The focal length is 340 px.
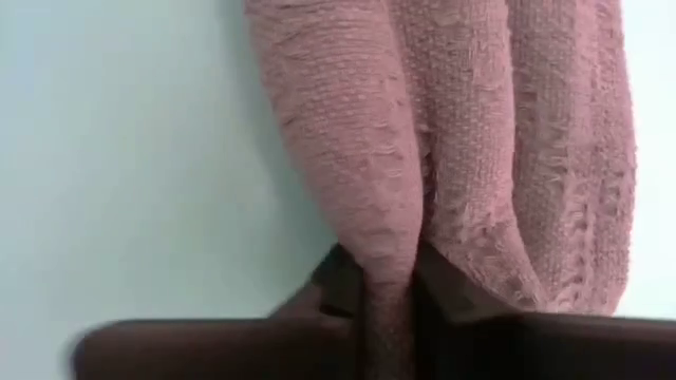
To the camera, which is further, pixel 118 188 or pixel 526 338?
pixel 118 188

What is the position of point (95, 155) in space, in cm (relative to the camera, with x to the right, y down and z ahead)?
(-6.8, -1.0, 9.4)

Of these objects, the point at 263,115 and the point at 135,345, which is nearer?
the point at 135,345

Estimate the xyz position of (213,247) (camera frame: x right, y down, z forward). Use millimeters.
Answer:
(-39, 17, 105)

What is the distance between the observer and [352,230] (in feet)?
0.279

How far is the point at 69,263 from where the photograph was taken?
95 mm

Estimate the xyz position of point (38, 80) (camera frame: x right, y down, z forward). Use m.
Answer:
(-0.080, -0.029, 0.089)

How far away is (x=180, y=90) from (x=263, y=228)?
4.8 centimetres

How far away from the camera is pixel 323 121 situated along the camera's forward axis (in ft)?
0.287

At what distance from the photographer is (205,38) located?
0.098m

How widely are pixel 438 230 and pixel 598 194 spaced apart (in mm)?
67

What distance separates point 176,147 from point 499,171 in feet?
0.314

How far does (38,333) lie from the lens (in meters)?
0.095

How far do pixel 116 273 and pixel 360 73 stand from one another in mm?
90

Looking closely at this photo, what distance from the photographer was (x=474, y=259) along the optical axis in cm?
10.1

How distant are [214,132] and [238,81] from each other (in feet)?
0.055

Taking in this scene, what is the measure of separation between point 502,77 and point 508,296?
66 millimetres

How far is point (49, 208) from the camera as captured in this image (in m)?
0.093

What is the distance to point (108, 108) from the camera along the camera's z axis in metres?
0.094

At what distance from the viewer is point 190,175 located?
3.99 inches
